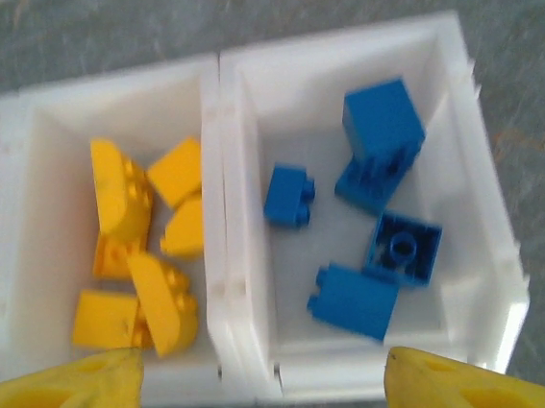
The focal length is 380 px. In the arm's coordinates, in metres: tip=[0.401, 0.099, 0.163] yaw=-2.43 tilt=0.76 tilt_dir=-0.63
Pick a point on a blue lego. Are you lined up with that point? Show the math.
Blue lego: at (290, 196)
Where the gripper would land, going straight down: (308, 349)
Offset right in the picture ≈ -0.008 m
Offset up in the picture ≈ 0.085 m
Picture right, in the arm's axes = (cos(yaw), sin(yaw)) = (cos(-2.43), sin(-2.43)) = (-0.757, -0.653)
Picture up, in the arm's axes = (-sin(yaw), cos(yaw)) = (0.653, -0.757)
Move = offset right × picture right + offset up × picture up = -0.008 × (-0.757, -0.653) + 0.085 × (0.653, -0.757) = (0.062, -0.059) m
Goal = tip + move = (0.401, 0.099) + (0.062, -0.059) = (0.463, 0.040) m
Distance to move = √(0.062² + (-0.059)²) = 0.086 m
Lined up (within 0.02 m)? 0.086 ≥ 0.02, so no
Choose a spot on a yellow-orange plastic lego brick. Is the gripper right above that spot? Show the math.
Yellow-orange plastic lego brick: at (168, 304)
Where the gripper would land, going straight down: (308, 349)
Offset right in the picture ≈ -0.079 m
Offset up in the picture ≈ 0.023 m
Picture right, in the arm's axes = (cos(yaw), sin(yaw)) = (cos(-2.43), sin(-2.43)) = (-0.757, -0.653)
Picture up, in the arm's axes = (-sin(yaw), cos(yaw)) = (0.653, -0.757)
Move = offset right × picture right + offset up × picture up = -0.079 × (-0.757, -0.653) + 0.023 × (0.653, -0.757) = (0.075, 0.034) m
Goal = tip + move = (0.401, 0.099) + (0.075, 0.034) = (0.476, 0.133) m
Distance to move = √(0.075² + 0.034²) = 0.082 m
Lined up (within 0.02 m)? 0.082 ≥ 0.02, so no
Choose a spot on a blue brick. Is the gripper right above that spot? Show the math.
Blue brick: at (404, 249)
Where the gripper would land, going straight down: (308, 349)
Offset right in the picture ≈ 0.052 m
Offset up in the picture ≈ 0.051 m
Picture right, in the arm's axes = (cos(yaw), sin(yaw)) = (cos(-2.43), sin(-2.43)) = (-0.757, -0.653)
Picture up, in the arm's axes = (-sin(yaw), cos(yaw)) = (0.653, -0.757)
Move = offset right × picture right + offset up × picture up = 0.052 × (-0.757, -0.653) + 0.051 × (0.653, -0.757) = (-0.006, -0.073) m
Goal = tip + move = (0.401, 0.099) + (-0.006, -0.073) = (0.395, 0.026) m
Distance to move = √((-0.006)² + (-0.073)²) = 0.073 m
Lined up (within 0.02 m)? 0.073 ≥ 0.02, so no
